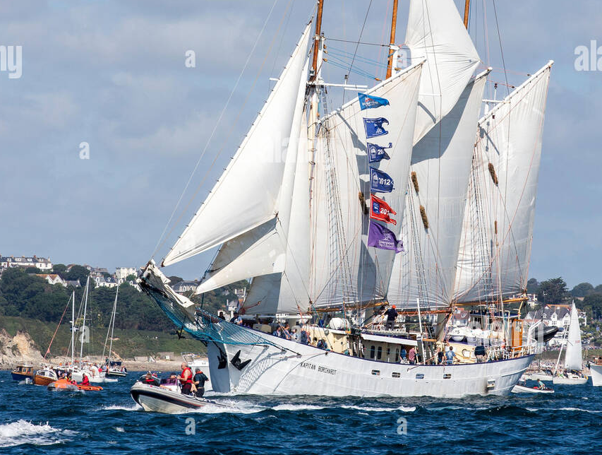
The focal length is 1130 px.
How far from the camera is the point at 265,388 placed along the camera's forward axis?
6323cm

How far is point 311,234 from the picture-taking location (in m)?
68.1

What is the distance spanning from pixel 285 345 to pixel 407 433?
1924 cm

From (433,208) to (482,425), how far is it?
92.5 feet

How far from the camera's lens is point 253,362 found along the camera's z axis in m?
63.1

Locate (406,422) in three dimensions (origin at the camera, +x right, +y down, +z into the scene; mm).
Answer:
(4604, 8448, 49313)

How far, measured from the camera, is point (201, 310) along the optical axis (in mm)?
62986

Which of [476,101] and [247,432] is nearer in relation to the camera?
[247,432]

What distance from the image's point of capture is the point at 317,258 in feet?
225

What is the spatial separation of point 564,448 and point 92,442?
54.6 ft

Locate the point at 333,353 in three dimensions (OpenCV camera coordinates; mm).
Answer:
(1848, 7165, 64391)

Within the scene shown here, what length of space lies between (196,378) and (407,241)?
25561mm

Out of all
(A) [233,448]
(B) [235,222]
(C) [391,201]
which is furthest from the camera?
(C) [391,201]

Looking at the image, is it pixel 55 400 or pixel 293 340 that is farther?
pixel 55 400

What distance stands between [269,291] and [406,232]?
1406cm

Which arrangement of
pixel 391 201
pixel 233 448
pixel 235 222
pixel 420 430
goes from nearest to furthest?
pixel 233 448 → pixel 420 430 → pixel 235 222 → pixel 391 201

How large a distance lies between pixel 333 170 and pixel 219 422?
2614 centimetres

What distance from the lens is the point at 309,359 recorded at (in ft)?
209

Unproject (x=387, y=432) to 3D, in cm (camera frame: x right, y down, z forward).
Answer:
(341, 808, 4492)

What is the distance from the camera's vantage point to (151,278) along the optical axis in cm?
6025

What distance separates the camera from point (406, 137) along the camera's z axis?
70359 millimetres

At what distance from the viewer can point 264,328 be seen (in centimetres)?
6470

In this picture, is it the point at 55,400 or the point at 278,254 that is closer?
the point at 278,254
